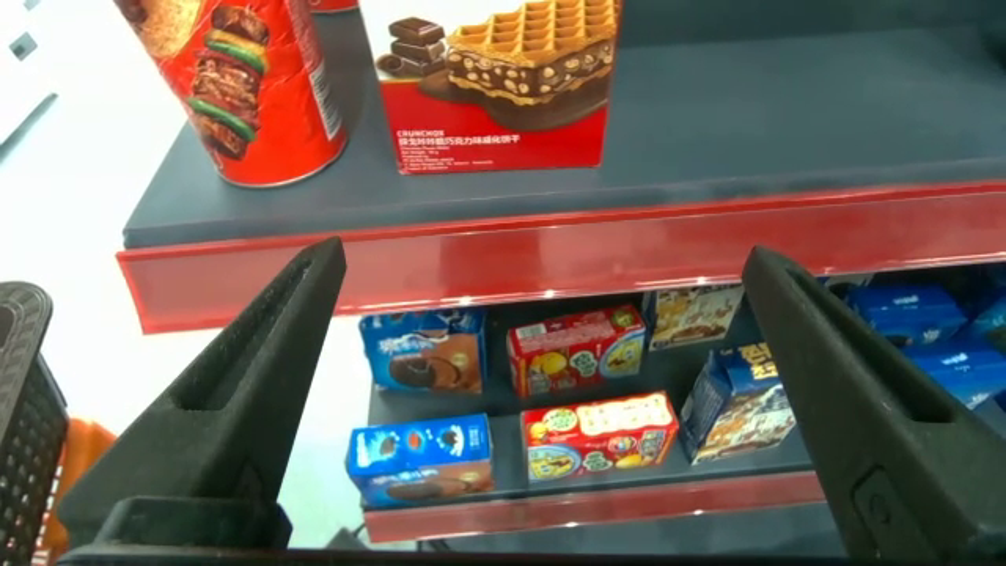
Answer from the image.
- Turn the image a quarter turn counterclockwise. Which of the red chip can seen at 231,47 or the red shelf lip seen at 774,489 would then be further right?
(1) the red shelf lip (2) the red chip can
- (1)
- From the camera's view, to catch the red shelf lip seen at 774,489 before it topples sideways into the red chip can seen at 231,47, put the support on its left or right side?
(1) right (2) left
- (2)
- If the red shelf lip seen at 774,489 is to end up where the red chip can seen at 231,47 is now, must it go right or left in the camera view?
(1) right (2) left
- (2)
